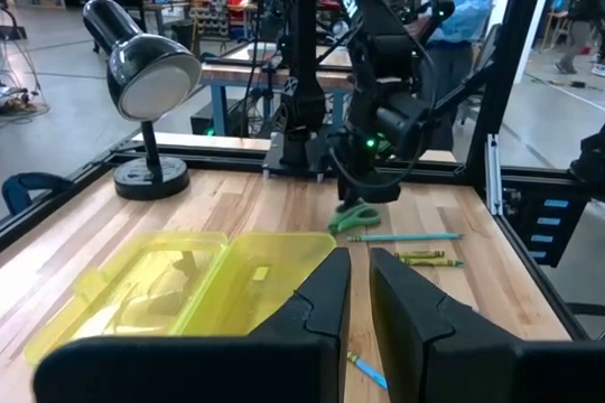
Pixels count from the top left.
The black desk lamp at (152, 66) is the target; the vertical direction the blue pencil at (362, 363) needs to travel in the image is up.
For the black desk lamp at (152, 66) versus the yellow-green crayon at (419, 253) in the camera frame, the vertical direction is up.
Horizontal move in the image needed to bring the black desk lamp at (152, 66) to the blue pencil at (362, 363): right.
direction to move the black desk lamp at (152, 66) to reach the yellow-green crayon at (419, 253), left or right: right
